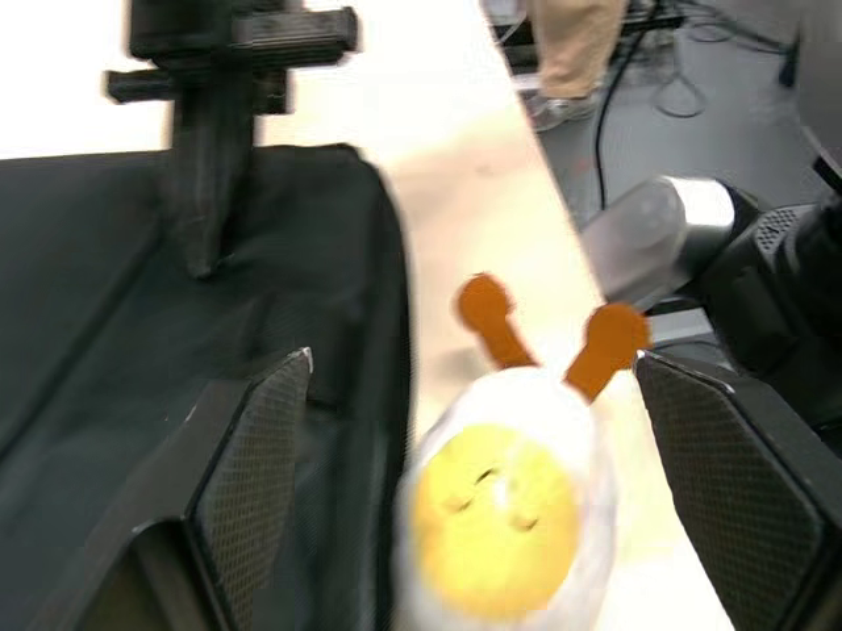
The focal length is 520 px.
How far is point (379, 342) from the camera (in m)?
0.192
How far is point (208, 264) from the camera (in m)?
0.197
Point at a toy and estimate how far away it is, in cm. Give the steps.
Pixel: (507, 496)
Edges: (419, 447), (611, 479)
Apparent span = sqrt((611 - 419)^2 + (479 - 447)^2) = 195 px
True span: about 5.6 cm
Depth = focal length * true span / apparent span = 520 * 5.6 / 195 = 14.9 cm
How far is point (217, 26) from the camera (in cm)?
17.9
